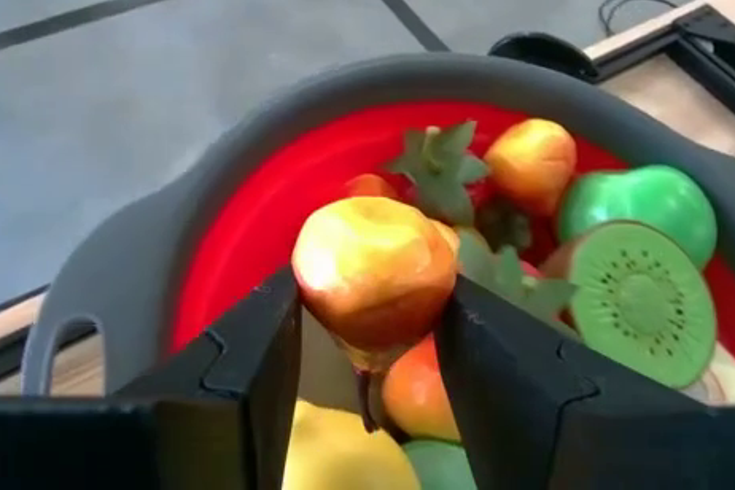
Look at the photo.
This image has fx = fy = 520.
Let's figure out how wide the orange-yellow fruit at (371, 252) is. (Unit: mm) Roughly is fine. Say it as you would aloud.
Twenty-seven millimetres.
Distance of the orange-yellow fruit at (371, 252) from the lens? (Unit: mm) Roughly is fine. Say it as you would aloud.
Eighty-eight millimetres.
